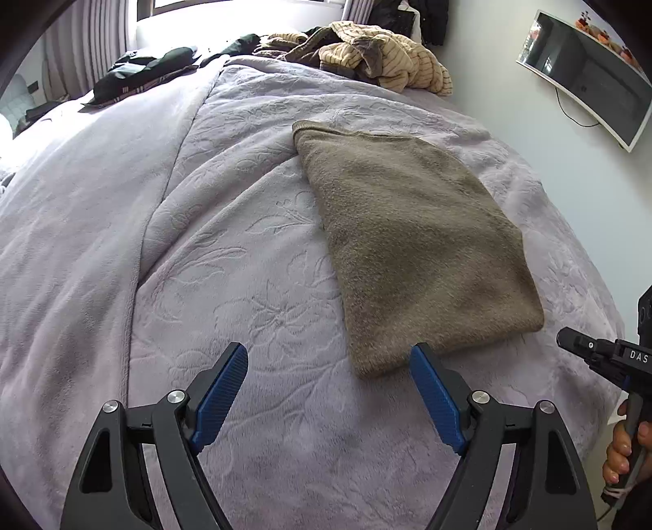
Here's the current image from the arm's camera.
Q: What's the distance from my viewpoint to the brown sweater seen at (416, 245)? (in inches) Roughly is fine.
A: Maybe 7 inches.
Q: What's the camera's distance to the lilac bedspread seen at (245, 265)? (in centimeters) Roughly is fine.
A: It's roughly 20 centimeters from the lens.
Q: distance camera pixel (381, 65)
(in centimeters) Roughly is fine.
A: About 44 centimeters from the camera.
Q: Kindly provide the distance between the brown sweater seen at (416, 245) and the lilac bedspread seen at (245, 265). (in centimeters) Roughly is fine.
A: roughly 14 centimeters
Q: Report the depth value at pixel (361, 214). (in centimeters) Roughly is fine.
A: It's 19 centimeters away.
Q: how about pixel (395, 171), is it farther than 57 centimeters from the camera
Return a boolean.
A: false
